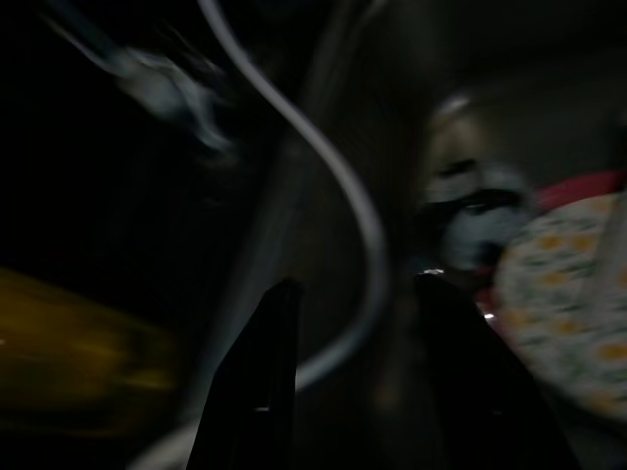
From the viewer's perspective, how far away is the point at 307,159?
13.25 inches

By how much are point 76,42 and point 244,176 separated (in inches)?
5.90

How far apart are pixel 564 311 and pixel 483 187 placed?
0.126 metres

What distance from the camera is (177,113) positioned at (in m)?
0.310

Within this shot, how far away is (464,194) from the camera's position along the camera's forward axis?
378 mm

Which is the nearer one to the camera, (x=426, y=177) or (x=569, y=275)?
(x=569, y=275)

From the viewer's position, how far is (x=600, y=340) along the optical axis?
0.309 meters

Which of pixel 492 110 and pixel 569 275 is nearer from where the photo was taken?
pixel 569 275

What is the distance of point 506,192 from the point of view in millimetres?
368

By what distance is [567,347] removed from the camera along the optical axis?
1.036ft

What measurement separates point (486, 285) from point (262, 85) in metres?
0.267

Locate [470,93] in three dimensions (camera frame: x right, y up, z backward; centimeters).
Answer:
(18.7, 17.2, -49.3)

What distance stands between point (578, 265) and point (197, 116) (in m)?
0.330

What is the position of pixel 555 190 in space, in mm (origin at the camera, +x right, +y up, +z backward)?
(234, 42, -395)

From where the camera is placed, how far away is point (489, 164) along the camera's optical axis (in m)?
0.386

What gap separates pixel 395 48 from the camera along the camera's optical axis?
1.418 feet

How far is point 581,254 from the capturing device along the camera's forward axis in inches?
13.45

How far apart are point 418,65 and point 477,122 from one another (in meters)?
0.101

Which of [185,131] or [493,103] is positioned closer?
[185,131]

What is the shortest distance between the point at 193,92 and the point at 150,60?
4.0 cm

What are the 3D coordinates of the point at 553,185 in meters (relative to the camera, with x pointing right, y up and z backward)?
(0.244, 0.049, -0.417)
